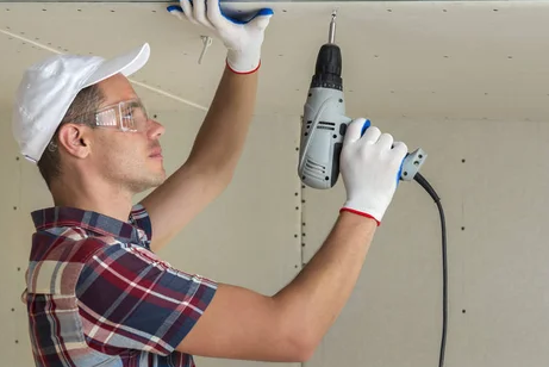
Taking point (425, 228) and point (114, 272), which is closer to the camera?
point (114, 272)

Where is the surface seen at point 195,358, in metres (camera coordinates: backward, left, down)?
(-2.74, 0.26, 0.58)

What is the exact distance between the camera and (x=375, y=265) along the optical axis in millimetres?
2613

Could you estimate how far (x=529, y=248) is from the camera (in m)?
2.51

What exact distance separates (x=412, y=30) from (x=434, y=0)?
18 cm

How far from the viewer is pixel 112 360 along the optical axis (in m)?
1.19

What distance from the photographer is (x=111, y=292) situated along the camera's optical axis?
114 cm

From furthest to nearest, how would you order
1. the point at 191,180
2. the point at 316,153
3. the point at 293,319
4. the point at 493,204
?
the point at 493,204 → the point at 191,180 → the point at 316,153 → the point at 293,319

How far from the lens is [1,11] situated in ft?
4.84

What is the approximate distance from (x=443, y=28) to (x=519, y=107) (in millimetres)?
914

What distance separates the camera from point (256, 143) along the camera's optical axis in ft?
8.90

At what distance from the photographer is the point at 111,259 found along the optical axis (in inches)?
45.6

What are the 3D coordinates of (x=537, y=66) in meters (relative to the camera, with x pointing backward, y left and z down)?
(-1.69, -0.55, -0.24)

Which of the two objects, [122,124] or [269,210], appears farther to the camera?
[269,210]

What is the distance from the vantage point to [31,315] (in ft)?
4.08

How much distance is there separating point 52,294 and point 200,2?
1.70 feet

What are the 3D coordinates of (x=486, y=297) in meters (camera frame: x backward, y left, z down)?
(-2.52, -0.66, 0.35)

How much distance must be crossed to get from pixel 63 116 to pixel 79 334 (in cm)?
37

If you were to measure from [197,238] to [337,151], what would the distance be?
1467 mm

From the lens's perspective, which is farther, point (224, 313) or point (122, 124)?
point (122, 124)

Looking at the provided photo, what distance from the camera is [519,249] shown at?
2514 mm

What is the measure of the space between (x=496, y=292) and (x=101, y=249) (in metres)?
1.66

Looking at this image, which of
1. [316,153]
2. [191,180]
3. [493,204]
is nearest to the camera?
[316,153]
